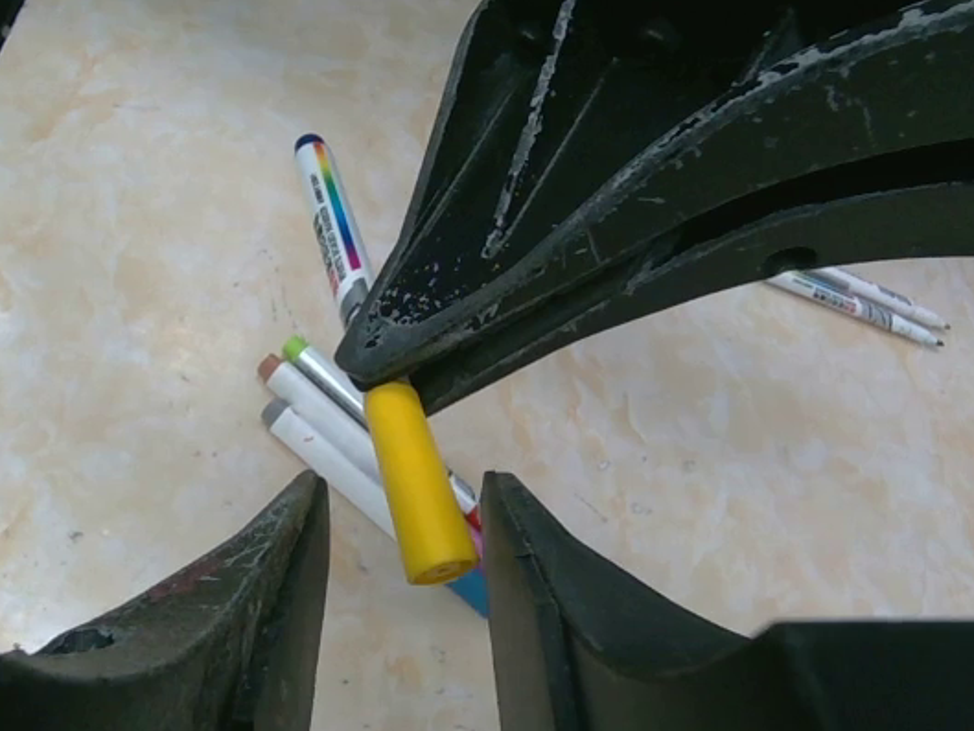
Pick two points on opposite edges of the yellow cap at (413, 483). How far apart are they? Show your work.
Physical span ~ 1.1 cm
Edge pixels: (385, 493), (448, 473)
Apparent span = sqrt((448 - 385)**2 + (493 - 473)**2) = 66 px
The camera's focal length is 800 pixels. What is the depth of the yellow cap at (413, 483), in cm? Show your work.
Distance = focal length * physical span / apparent span = 800 * 1.1 / 66 = 13.3 cm
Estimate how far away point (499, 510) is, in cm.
12.1
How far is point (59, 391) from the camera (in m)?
0.289
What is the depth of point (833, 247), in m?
0.127
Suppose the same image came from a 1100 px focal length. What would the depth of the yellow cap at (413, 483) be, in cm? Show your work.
Distance = focal length * physical span / apparent span = 1100 * 1.1 / 66 = 18.3 cm
